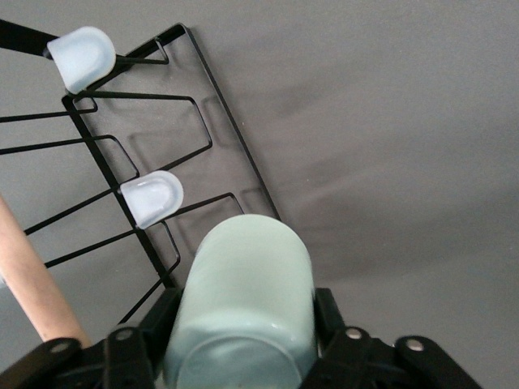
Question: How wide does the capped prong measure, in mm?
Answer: approx. 25 millimetres

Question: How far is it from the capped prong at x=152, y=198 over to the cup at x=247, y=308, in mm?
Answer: approx. 59 millimetres

